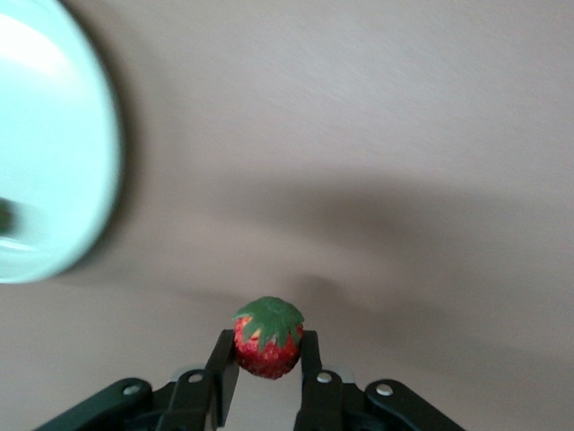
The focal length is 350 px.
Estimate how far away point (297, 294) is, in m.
0.217
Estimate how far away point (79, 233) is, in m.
0.214
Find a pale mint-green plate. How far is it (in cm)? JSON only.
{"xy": [45, 162], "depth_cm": 22.7}
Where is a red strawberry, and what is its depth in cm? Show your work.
Location: (266, 334)
Opposite edges: (268, 296), (268, 378)
Size in pixels = 378 − 296 = 82 px
Physical size ≈ 3.4 cm
Distance = focal length × physical size / size in pixels = 350 × 3.4 / 82 = 14.5 cm
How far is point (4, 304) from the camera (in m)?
0.269
